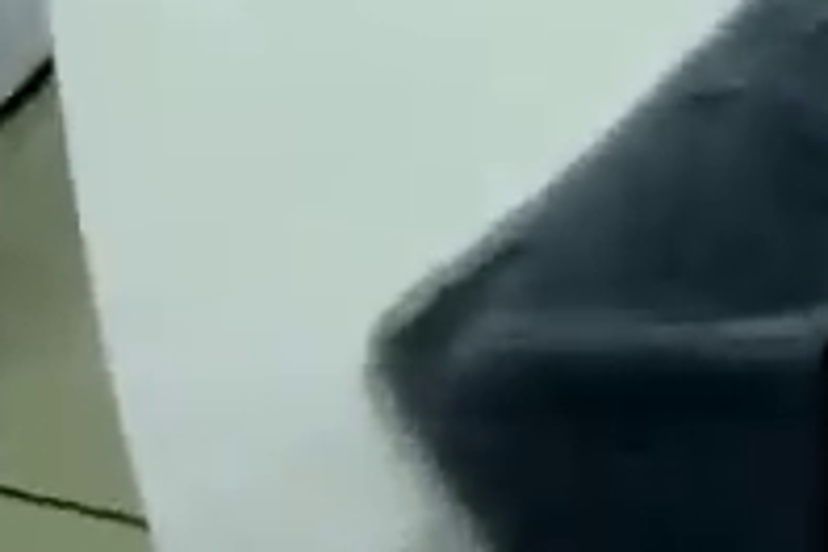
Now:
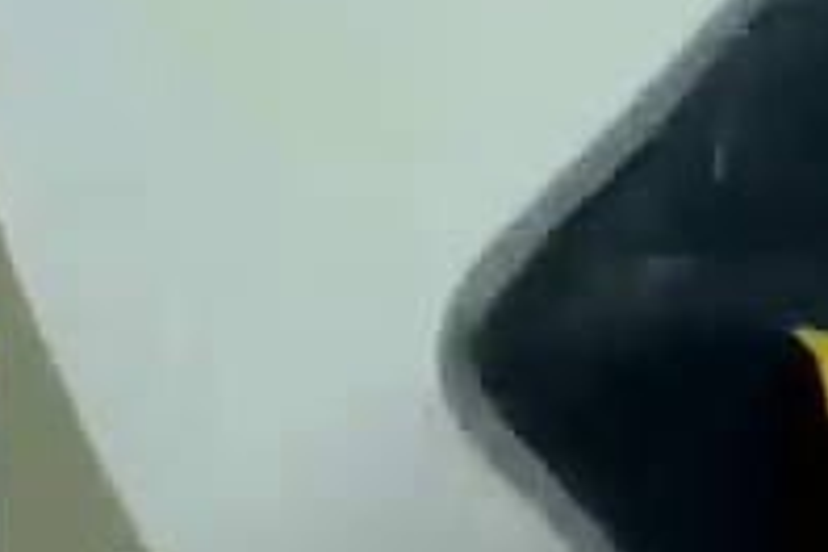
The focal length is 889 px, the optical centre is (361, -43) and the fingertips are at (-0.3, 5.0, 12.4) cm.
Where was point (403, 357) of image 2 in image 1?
[339, 353]
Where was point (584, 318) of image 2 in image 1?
[467, 347]
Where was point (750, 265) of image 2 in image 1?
[576, 321]
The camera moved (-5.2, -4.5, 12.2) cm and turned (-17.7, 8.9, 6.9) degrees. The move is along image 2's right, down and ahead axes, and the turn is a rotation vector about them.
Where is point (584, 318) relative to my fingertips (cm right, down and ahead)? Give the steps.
Same point in image 1: (467, 347)
Lens distortion: large, but it has little effect on this depth
Without the rotation = (467, 347) rotated by (17.7, -8.9, -6.9) degrees = (351, 43)
Disparity in y = 43 - 318 = -275 px
Pixels from centre = 43 - (-43) = 86 px
Depth = (focal length * move down - pixels from centre * move ahead) / disparity = (889 * (-4.5) - 86 * 12.2) / (-275) = (-4000.5 - 1049.2) / (-275) = -5049.7 / (-275) = 18.4 cm
Right of the camera ≈ 5.0 cm
Down from the camera ≈ 8.1 cm
Offset = (right, down, depth) - fingertips = (5.0, 8.1, 18.4) - (-0.3, 5.0, 12.4) = (5.3, 3.1, 6.0) cm
If I closed now, would that point be between the fingertips? no
